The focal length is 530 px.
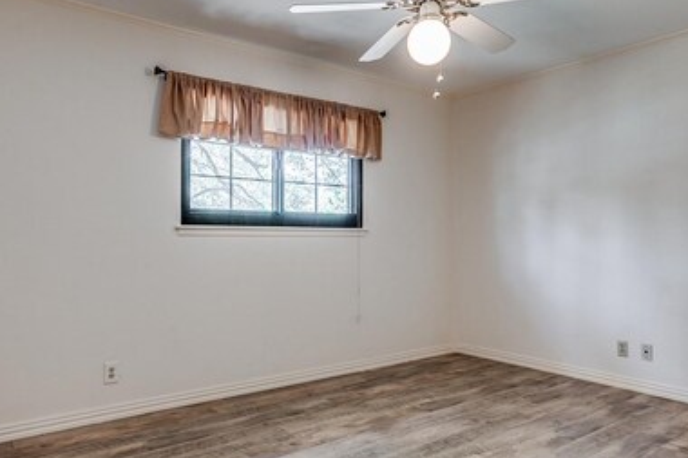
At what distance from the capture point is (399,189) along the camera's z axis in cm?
479

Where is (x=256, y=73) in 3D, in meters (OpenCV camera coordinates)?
(-0.65, -1.15, 3.89)

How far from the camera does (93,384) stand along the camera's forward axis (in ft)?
10.5

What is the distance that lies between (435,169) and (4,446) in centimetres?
390

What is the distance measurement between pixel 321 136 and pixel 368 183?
664 mm

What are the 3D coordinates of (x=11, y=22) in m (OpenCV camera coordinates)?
(-1.86, -1.16, 2.96)

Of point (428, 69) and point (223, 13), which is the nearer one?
point (223, 13)

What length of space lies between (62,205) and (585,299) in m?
3.77

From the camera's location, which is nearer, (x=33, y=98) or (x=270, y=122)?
(x=33, y=98)

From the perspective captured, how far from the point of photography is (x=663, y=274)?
12.1 ft

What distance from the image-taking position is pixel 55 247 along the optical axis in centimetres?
308

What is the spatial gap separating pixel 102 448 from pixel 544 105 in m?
4.03

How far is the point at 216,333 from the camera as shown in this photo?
12.1ft

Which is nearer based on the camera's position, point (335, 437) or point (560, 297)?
point (335, 437)

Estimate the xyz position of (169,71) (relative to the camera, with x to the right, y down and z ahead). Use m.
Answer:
(-1.15, -1.04, 3.47)

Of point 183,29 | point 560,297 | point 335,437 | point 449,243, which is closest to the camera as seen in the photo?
point 335,437

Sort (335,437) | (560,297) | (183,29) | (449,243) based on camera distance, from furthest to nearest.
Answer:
(449,243)
(560,297)
(183,29)
(335,437)

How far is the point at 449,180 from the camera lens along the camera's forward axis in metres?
5.18

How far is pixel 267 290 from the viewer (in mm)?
3937

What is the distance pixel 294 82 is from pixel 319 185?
2.73ft

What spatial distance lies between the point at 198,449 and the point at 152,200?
1568mm

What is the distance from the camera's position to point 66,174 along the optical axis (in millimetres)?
3120

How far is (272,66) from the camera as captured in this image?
398cm
